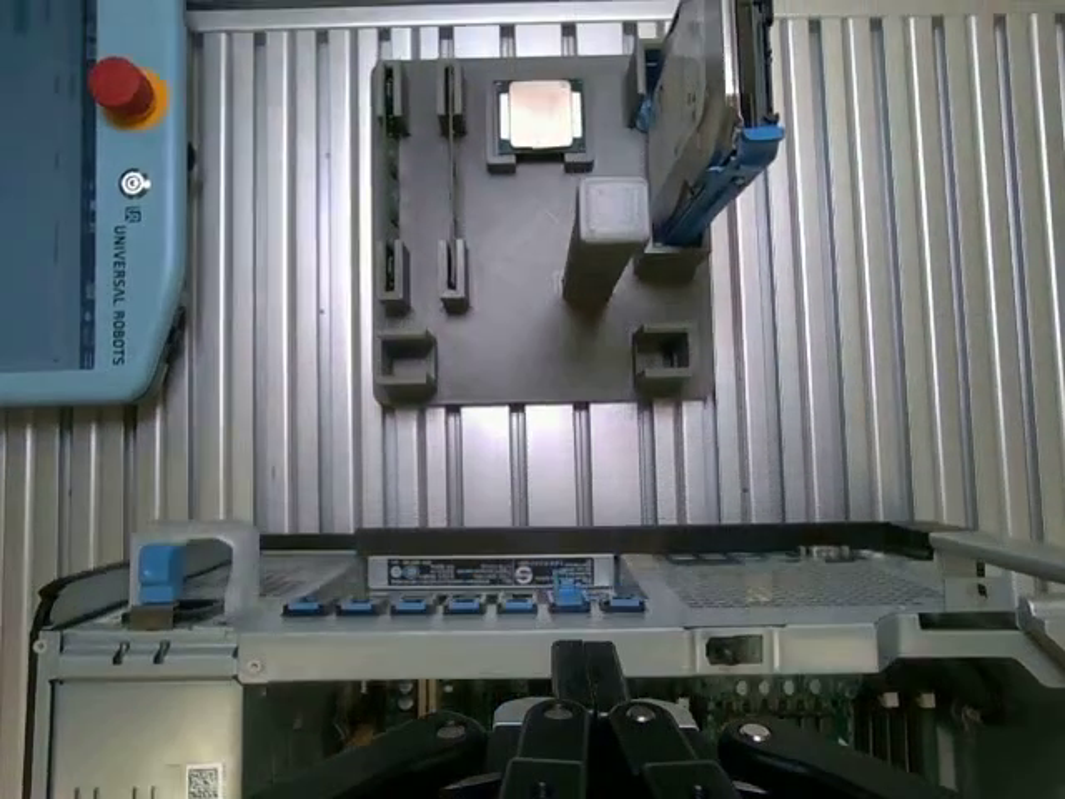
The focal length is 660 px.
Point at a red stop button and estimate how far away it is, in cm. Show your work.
Location: (120, 87)
Edges: (102, 107), (140, 70)
Apparent size = √((140 - 102)² + (107 - 70)²) = 53 px
Physical size ≈ 2.9 cm
Depth = focal length · physical size / apparent size = 660 · 2.9 / 53 = 36.1 cm
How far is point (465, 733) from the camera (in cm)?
9.9
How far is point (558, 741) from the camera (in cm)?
9.6
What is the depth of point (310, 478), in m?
0.402
